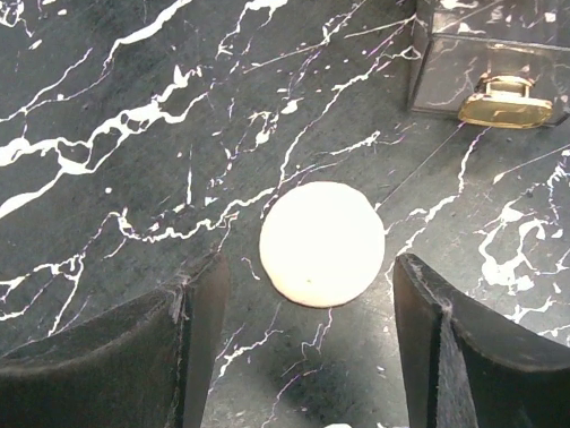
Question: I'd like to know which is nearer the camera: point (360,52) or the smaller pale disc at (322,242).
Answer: smaller pale disc at (322,242)

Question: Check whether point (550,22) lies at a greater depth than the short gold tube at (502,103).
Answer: Yep

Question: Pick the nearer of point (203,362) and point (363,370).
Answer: point (203,362)

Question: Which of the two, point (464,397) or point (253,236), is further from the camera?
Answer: point (253,236)

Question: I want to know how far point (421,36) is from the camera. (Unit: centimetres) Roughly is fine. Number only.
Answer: 25

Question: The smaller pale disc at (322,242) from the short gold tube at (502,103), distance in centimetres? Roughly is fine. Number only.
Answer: 10

